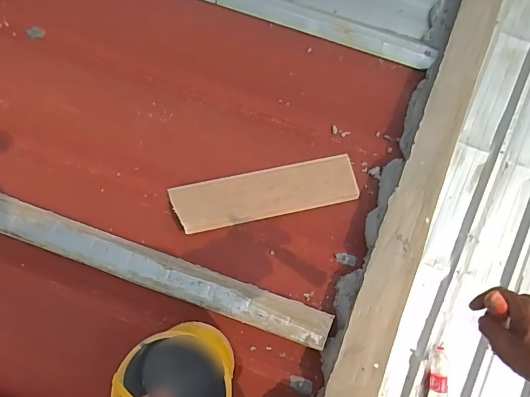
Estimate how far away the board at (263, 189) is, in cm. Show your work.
Edges: (174, 212), (354, 176)
True span: about 40.7 cm
Span in pixels = sqrt((354 - 174)^2 + (212 - 176)^2) = 184 px
Focal length: about 400 px
Depth = focal length * true span / span in pixels = 400 * 40.7 / 184 = 88.5 cm
